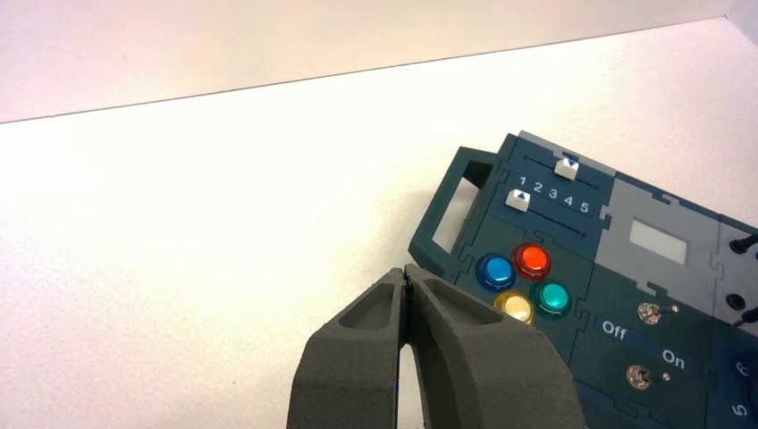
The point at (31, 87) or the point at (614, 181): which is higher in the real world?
the point at (614, 181)
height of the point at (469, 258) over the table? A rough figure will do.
~0.08 m
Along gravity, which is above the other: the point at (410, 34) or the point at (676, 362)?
the point at (676, 362)
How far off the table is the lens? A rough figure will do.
~0.38 m
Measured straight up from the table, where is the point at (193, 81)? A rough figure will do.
~0.02 m
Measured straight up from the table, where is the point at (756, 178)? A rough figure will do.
~0.00 m
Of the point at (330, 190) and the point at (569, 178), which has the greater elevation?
the point at (569, 178)
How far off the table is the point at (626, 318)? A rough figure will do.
~0.08 m
